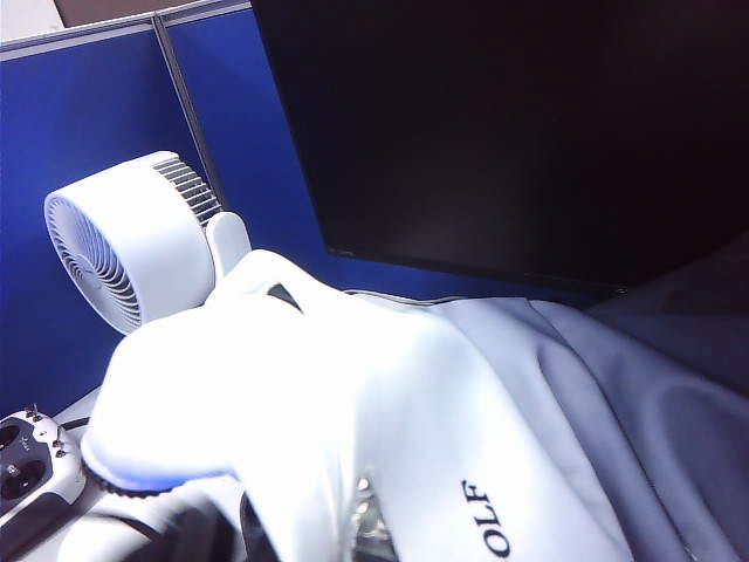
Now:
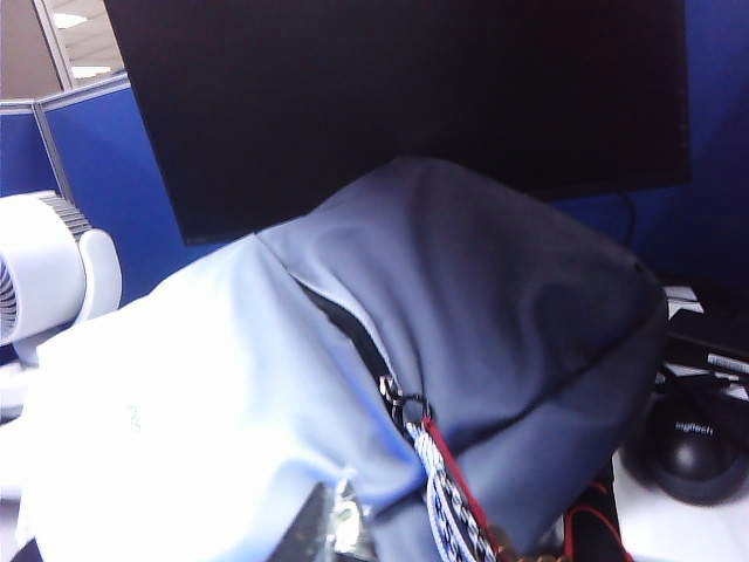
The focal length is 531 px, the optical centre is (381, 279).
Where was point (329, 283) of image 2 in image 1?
out of view
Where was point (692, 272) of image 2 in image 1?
out of view
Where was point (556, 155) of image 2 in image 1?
out of view
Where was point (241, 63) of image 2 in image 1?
[417, 39]
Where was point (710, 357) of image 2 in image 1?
out of view
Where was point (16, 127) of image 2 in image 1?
[135, 48]
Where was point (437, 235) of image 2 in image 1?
out of view
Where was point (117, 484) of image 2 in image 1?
out of view
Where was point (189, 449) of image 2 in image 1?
out of view
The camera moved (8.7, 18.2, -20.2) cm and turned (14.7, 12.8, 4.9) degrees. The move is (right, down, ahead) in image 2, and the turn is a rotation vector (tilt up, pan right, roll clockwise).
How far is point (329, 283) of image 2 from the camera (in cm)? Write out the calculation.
In image 1: out of view, so can't triangulate
Depth by eye ≈ 36.8 cm
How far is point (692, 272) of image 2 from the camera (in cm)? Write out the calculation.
In image 1: out of view, so can't triangulate
Depth by eye ≈ 67.7 cm
